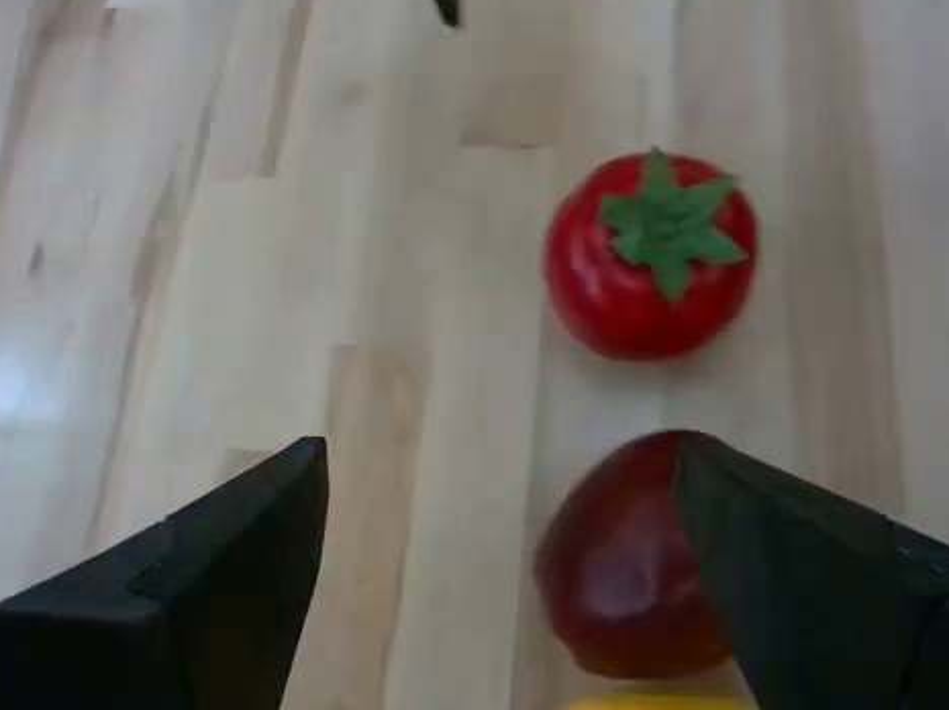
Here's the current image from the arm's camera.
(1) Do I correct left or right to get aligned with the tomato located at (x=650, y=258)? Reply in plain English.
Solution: The tomato located at (x=650, y=258) is positioned to the gripper's right.
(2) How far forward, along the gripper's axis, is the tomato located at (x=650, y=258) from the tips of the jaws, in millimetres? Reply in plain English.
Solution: Counting only the direction the gripper points, the tomato located at (x=650, y=258) is ahead of the jaw tips by 95 millimetres.
